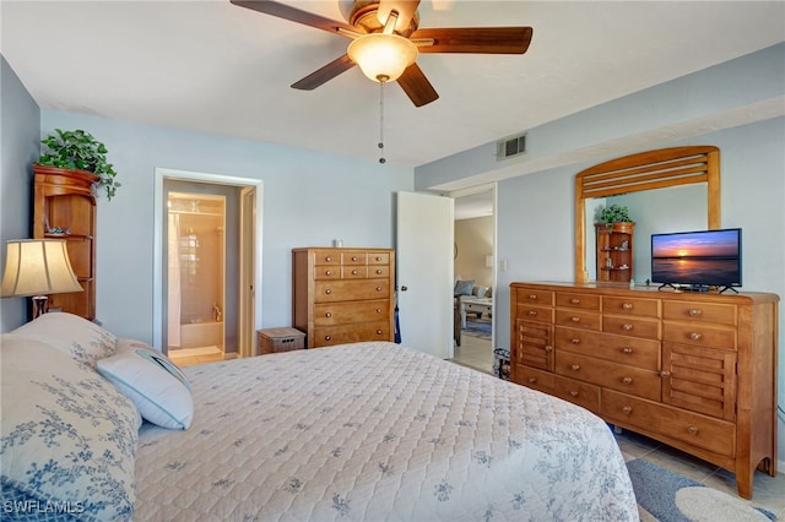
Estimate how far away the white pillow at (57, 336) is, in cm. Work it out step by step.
Opposite edges: (8, 333), (117, 342)
Physical size ≈ 40.5 cm
Size in pixels = √((117 - 8)² + (342 - 333)²) = 109 px
Focal length ≈ 390 px
Depth = focal length · physical size / size in pixels = 390 · 40.5 / 109 = 144.9 cm
